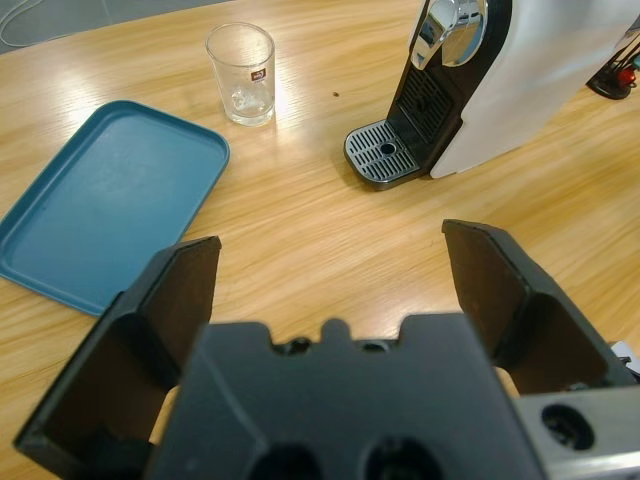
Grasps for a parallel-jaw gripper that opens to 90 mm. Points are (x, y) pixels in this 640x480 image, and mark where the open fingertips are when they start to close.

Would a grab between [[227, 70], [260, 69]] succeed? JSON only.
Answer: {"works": false, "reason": "misses"}

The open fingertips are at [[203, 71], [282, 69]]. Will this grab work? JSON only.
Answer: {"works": true}

